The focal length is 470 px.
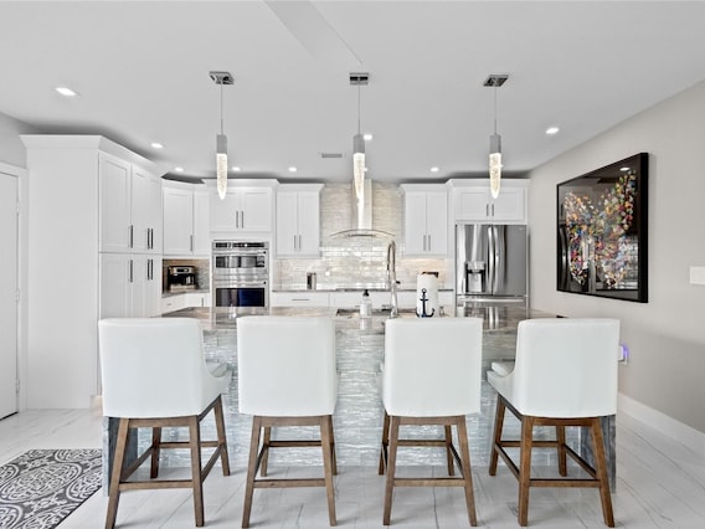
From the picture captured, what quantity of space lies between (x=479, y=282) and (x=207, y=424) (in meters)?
3.93

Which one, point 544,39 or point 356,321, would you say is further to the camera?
point 356,321

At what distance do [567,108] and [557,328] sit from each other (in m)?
2.11

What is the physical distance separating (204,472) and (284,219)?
4257mm

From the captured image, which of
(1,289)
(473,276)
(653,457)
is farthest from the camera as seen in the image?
(473,276)

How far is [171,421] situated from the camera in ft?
7.48

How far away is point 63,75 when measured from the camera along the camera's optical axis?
2.96 m

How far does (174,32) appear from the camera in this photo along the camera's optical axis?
94.6 inches

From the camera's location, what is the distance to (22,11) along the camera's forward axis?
2231mm

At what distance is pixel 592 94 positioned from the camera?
326 centimetres

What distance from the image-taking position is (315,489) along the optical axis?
2631mm

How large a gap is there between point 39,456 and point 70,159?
236 centimetres

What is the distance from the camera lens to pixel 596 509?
93.7 inches

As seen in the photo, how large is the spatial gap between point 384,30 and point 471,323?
1.51 meters

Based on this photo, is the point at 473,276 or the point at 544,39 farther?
the point at 473,276

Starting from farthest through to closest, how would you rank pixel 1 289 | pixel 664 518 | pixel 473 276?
pixel 473 276 → pixel 1 289 → pixel 664 518

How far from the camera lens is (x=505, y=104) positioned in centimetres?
345

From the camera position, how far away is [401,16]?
7.31ft

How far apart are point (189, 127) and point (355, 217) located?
2777mm

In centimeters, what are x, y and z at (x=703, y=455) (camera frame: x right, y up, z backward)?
(226, -123, -302)

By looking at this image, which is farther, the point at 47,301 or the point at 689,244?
the point at 47,301

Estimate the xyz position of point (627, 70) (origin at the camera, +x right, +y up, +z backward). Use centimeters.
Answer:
(167, 118, -285)

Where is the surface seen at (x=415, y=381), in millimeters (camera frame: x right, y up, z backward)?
(301, -563, -2254)
